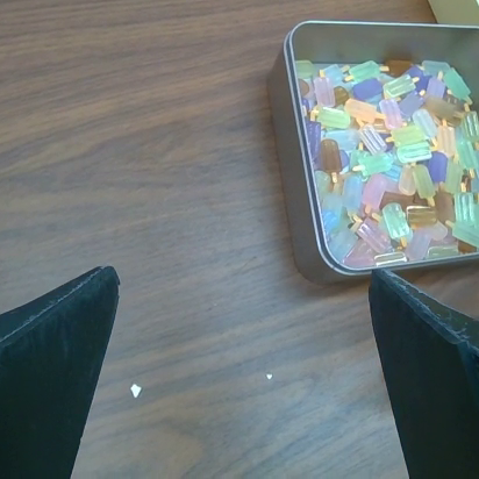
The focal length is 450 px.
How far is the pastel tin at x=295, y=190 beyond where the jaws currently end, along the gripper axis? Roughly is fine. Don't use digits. Fourteen centimetres.
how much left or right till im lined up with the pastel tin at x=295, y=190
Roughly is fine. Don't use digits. Right by three centimetres.
